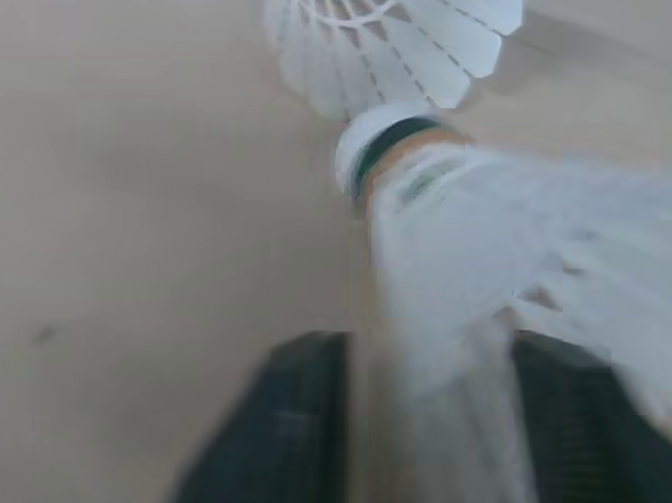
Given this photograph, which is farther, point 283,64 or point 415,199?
point 283,64

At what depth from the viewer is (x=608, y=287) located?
10.6 centimetres

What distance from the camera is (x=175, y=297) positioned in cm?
11.5

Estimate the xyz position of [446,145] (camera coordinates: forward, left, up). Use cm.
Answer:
(12.2, -2.3, 2.2)

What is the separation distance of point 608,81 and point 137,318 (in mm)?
131

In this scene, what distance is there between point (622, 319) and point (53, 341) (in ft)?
0.338

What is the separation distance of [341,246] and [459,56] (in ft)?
0.210

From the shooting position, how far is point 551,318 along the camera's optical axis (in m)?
0.104

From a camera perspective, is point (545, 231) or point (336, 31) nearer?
point (545, 231)

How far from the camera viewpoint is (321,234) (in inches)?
5.06

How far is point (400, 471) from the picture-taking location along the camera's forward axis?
9.3 centimetres

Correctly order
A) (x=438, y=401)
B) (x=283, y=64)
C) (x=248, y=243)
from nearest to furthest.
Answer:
(x=438, y=401), (x=248, y=243), (x=283, y=64)

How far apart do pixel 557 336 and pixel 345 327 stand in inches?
1.53

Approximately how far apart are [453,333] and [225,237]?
0.171 ft

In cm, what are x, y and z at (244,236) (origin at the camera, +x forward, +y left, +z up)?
(12.6, 1.9, 0.3)

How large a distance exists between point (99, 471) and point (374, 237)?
0.065 m

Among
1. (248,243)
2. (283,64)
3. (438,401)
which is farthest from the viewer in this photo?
(283,64)

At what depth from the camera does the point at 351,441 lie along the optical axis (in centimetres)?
9.7

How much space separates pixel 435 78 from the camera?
152mm

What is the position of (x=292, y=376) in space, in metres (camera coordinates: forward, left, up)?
(0.075, 0.005, -0.016)

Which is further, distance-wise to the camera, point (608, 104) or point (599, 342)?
point (608, 104)

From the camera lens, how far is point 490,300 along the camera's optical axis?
104 millimetres

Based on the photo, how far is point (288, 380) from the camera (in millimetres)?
74
